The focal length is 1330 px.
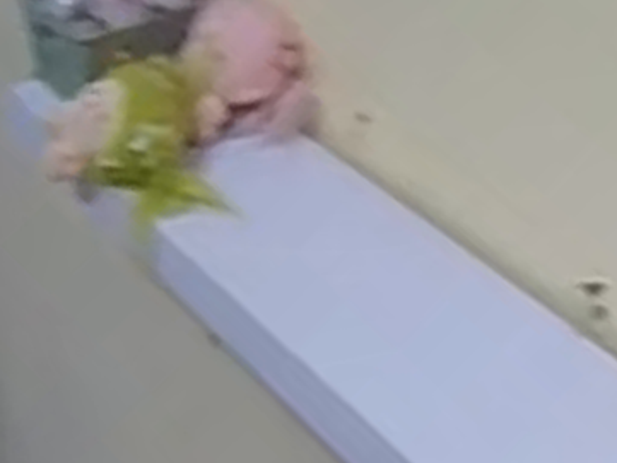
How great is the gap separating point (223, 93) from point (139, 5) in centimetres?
8.7

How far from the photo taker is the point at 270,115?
37.78 inches

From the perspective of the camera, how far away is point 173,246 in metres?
0.890

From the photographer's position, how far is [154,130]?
89.5 centimetres

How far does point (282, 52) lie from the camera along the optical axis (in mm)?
941

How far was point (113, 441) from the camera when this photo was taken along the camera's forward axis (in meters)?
1.881

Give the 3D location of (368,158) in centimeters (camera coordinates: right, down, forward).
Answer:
(4.1, -5.2, 95.5)

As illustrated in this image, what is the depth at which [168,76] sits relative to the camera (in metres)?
0.935

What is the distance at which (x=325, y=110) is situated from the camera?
96.2cm

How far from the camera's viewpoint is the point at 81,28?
3.178 ft

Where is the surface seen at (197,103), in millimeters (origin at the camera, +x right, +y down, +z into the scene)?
(-78, -90, 929)

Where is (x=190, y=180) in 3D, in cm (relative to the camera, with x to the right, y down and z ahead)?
(-8.0, -3.5, 89.4)

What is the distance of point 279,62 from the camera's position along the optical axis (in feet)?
3.077
